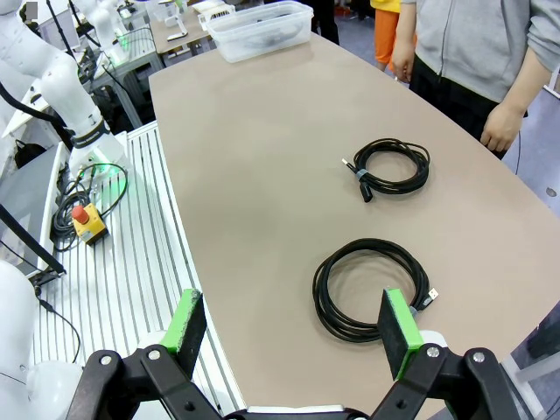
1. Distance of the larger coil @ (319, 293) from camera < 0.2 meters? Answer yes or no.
No
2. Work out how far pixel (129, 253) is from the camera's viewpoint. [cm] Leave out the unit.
70.5
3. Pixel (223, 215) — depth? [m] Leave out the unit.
0.536
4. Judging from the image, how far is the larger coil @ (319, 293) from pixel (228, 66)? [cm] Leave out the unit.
79.3
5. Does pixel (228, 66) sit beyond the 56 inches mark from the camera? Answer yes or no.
No
